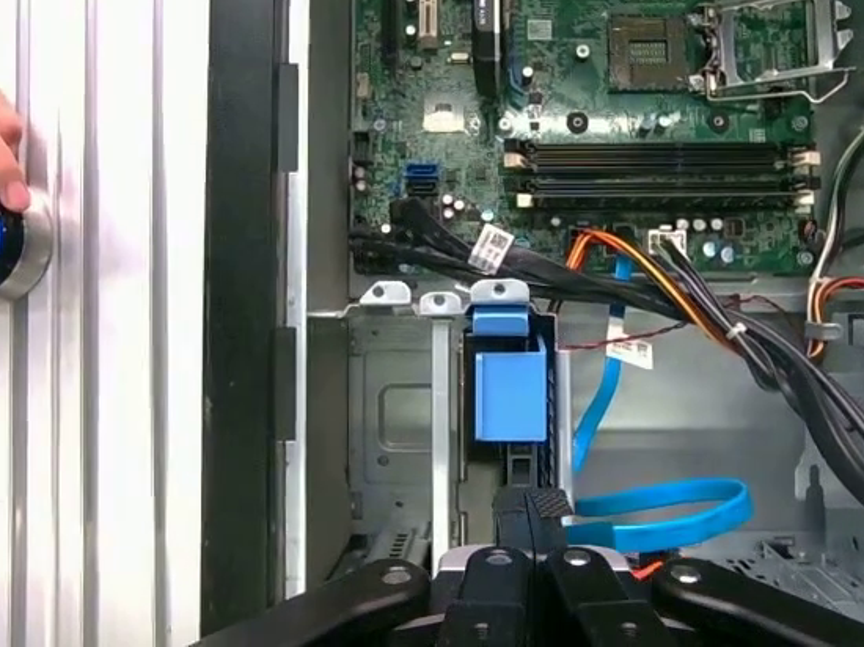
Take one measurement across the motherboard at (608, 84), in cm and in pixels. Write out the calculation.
Real span ≈ 22.8 cm
Edges: (354, 84), (792, 84)
Span in the image = 792 - 354 = 438 px
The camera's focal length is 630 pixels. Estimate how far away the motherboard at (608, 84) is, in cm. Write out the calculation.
Depth = focal length * real span / span in the image = 630 * 22.8 / 438 = 32.8 cm
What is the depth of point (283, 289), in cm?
17.5
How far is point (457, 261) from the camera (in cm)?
26.7
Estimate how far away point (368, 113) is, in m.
0.331
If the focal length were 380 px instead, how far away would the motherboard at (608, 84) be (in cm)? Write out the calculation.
Depth = focal length * real span / span in the image = 380 * 22.8 / 438 = 19.8 cm
